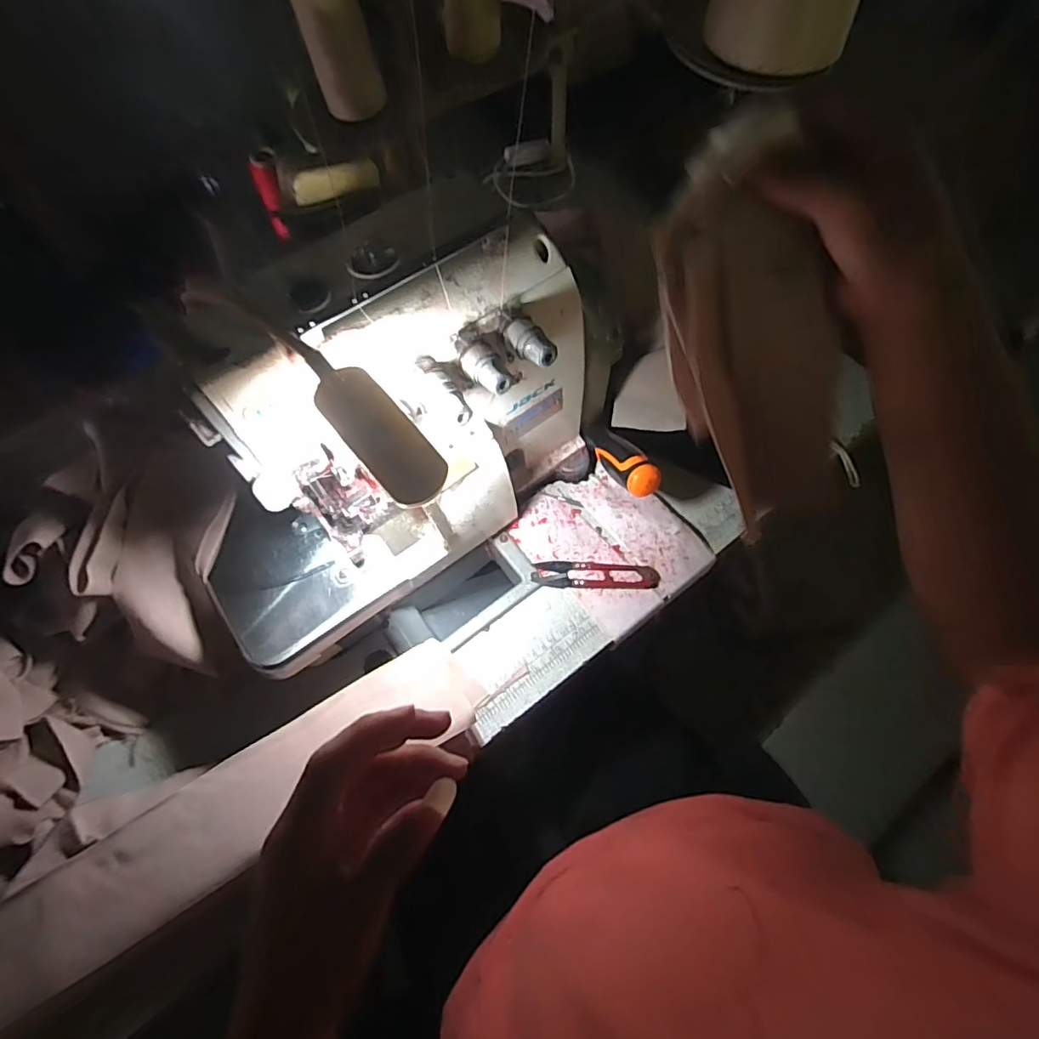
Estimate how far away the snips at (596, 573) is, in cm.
46.5
